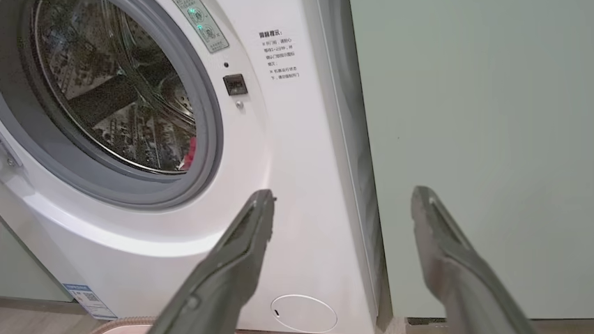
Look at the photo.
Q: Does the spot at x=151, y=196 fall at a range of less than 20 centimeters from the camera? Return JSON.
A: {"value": false}
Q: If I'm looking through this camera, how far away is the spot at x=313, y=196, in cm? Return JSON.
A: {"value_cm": 42.8}
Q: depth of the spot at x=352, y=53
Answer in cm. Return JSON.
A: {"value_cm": 33.0}
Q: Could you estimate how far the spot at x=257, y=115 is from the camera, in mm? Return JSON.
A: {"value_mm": 399}
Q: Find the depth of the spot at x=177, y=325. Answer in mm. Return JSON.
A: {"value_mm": 66}
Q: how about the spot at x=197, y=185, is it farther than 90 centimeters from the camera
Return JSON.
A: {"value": false}
